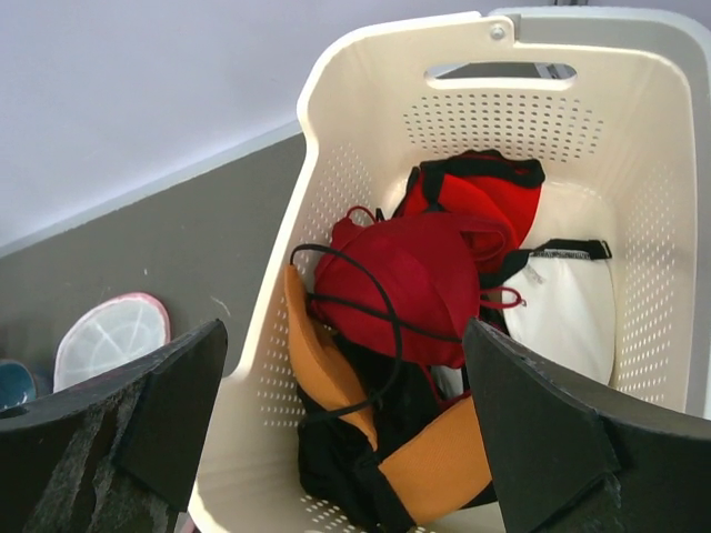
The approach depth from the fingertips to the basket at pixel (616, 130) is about 221 mm.
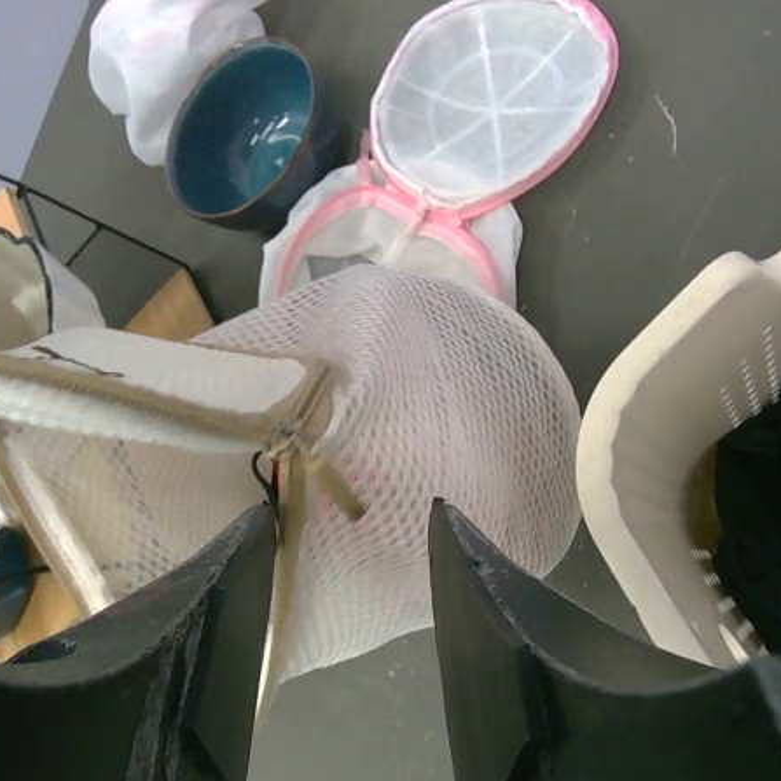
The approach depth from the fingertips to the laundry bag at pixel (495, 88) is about 382 mm.
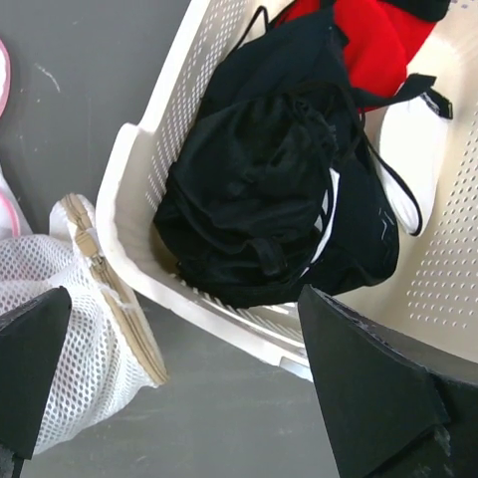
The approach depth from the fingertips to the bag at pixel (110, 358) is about 27 mm.
